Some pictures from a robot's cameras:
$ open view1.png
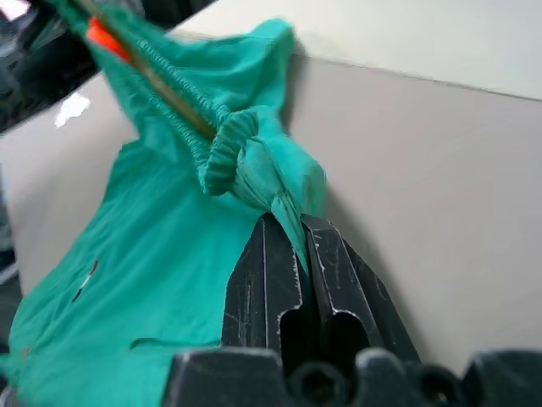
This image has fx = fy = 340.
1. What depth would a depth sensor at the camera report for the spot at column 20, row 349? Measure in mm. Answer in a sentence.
That's 228 mm.
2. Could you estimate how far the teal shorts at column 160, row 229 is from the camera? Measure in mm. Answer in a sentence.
The camera is 244 mm from the teal shorts at column 160, row 229.
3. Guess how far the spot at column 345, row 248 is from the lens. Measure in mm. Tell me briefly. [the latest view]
Somewhere near 69 mm.
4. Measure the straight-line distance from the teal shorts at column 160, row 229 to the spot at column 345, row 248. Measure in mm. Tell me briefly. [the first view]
About 200 mm.
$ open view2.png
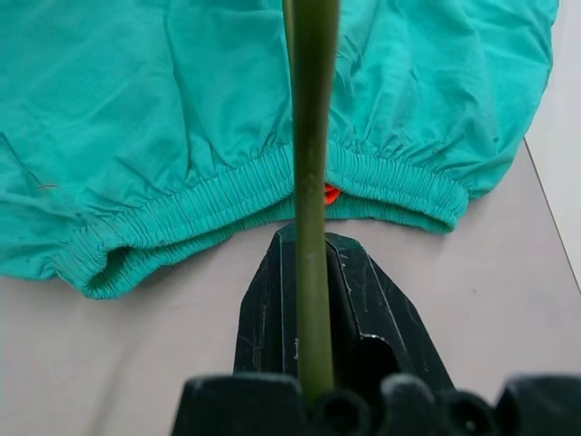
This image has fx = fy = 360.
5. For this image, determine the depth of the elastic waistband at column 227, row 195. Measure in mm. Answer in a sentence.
That's 167 mm.
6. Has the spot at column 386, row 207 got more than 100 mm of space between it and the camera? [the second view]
Yep
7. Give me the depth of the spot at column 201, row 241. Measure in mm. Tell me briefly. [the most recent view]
Somewhere near 167 mm.
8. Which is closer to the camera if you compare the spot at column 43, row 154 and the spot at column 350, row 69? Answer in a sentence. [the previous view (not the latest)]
The spot at column 350, row 69 is closer to the camera.
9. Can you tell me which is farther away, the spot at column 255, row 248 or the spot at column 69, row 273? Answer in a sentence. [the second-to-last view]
I'd go with the spot at column 69, row 273.
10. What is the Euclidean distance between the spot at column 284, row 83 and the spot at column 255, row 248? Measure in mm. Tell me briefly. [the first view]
Roughly 282 mm in a straight line.
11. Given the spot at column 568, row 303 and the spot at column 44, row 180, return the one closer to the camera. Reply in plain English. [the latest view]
The spot at column 44, row 180, by the look of it.
